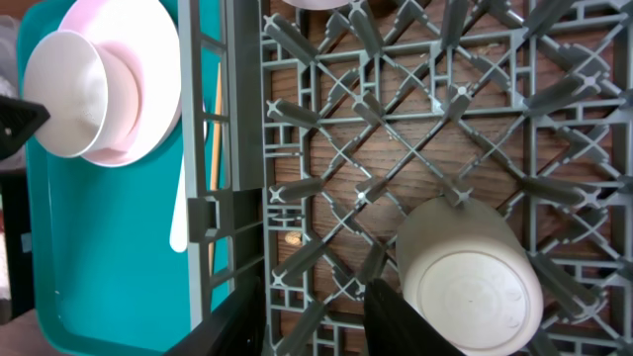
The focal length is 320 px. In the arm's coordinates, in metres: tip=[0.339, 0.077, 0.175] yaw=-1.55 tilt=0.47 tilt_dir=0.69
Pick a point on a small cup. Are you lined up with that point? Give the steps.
Small cup: at (80, 82)
Going straight down, the gripper lands at: (380, 207)
Error right in the picture ~ -0.328 m
Error up in the picture ~ 0.121 m
Picture right, in the arm's axes = (cos(yaw), sin(yaw)) = (cos(-1.55), sin(-1.55)) = (0.021, -1.000)
Picture up, in the arm's axes = (-sin(yaw), cos(yaw)) = (1.000, 0.021)
Move = error right * picture right + error up * picture up = -0.328 * (0.021, -1.000) + 0.121 * (1.000, 0.021) = (0.114, 0.331) m
Target = tip + move = (0.339, 0.077) + (0.114, 0.331) = (0.453, 0.408) m
Length of the move = sqrt(0.114**2 + 0.331**2) = 0.350 m
Lined up (within 0.02 m)? 0.350 >= 0.02, so no
